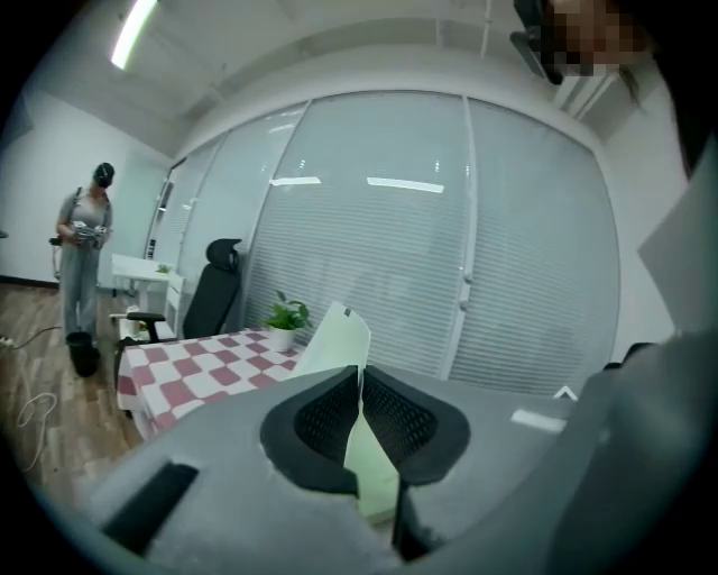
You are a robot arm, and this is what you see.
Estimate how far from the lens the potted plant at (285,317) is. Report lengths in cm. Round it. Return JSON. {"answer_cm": 61}
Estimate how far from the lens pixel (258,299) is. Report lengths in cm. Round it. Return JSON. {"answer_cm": 84}
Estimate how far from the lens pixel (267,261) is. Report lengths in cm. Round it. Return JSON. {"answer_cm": 84}
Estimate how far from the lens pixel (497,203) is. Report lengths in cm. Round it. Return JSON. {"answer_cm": 60}
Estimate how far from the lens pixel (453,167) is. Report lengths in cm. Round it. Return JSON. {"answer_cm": 66}
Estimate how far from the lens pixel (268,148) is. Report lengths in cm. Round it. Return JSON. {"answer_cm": 94}
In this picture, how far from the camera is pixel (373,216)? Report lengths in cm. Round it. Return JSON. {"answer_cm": 73}
